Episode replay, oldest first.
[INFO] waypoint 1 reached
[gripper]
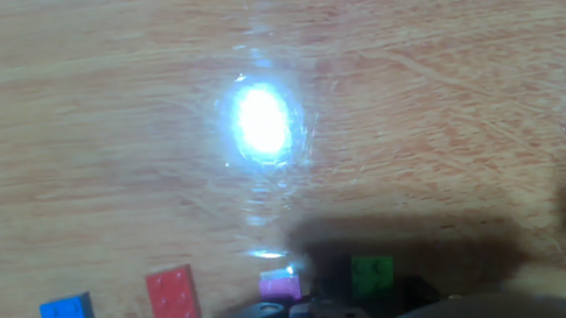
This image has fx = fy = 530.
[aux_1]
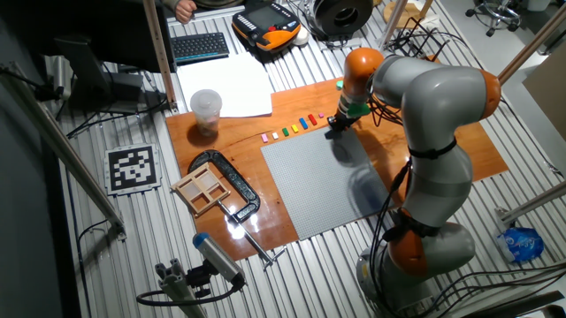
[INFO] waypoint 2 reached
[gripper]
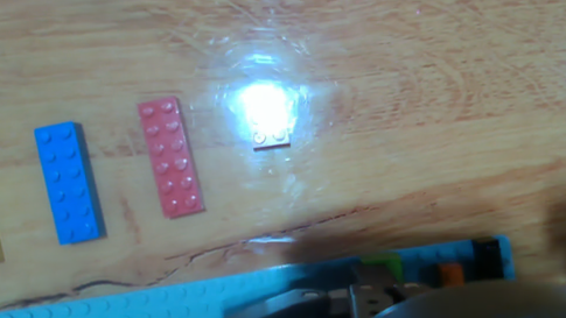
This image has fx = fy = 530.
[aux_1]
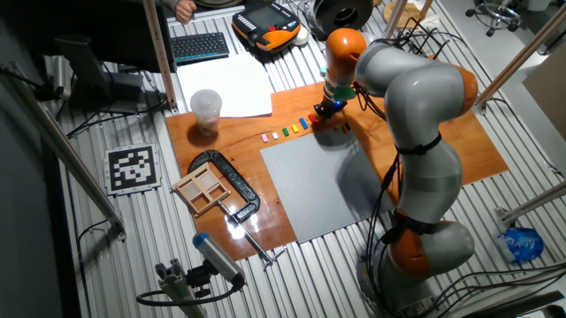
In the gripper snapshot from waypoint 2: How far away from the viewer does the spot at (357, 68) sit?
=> ~22.7 centimeters
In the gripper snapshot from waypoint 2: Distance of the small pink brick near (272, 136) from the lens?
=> ~22.3 centimeters
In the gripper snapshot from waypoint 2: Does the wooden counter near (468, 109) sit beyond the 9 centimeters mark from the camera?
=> yes
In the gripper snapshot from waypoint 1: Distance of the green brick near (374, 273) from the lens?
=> ~20.9 centimeters
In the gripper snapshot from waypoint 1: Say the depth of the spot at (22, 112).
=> ~21.8 centimeters
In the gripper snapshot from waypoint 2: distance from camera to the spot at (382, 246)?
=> ~22.5 centimeters
